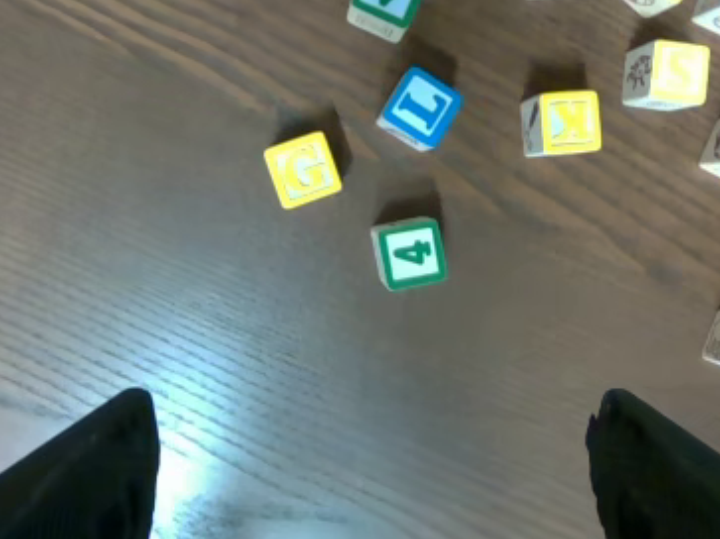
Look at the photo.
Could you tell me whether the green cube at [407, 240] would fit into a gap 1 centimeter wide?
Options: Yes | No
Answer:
No
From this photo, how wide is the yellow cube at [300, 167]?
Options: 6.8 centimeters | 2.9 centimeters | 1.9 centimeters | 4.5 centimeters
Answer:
2.9 centimeters
